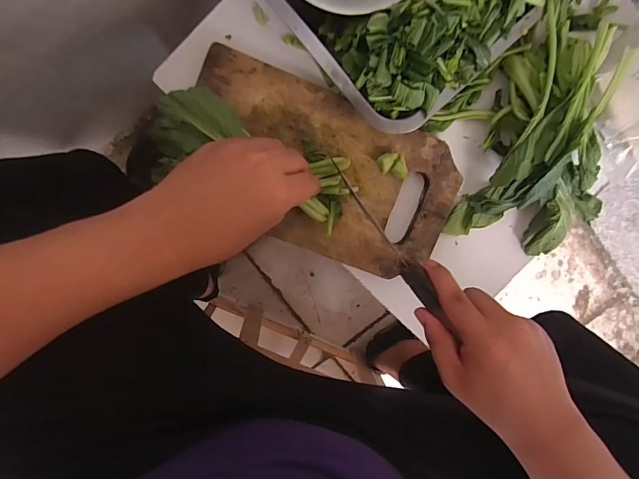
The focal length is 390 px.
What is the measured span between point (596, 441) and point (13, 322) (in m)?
0.434

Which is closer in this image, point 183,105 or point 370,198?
point 183,105

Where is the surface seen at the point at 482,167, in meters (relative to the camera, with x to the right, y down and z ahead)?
(0.177, -0.078, 0.419)

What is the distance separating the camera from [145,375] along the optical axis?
18.20 inches

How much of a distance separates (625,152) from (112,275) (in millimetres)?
483

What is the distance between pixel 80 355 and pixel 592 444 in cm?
48.0

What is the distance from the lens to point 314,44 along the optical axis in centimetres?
34.9

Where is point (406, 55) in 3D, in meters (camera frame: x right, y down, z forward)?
(0.075, -0.159, 0.334)

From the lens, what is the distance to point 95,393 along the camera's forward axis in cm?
41.2

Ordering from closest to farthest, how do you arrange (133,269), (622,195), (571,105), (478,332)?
(133,269)
(478,332)
(571,105)
(622,195)

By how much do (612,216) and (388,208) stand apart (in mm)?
553

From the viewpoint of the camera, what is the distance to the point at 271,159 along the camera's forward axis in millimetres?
290

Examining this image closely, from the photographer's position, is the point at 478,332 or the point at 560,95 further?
the point at 560,95

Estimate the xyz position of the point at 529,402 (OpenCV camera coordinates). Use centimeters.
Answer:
(16.0, 12.4, 29.5)

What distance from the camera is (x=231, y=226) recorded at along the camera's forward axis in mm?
284

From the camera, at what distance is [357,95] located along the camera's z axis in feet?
1.171

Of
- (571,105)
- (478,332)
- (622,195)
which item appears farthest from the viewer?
(622,195)

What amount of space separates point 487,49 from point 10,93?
1.565 feet

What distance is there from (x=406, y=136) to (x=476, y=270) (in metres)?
0.173

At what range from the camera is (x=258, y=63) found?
1.210ft

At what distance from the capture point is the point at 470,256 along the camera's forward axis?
437mm

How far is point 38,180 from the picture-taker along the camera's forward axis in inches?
20.89

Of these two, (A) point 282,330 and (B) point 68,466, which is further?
(A) point 282,330
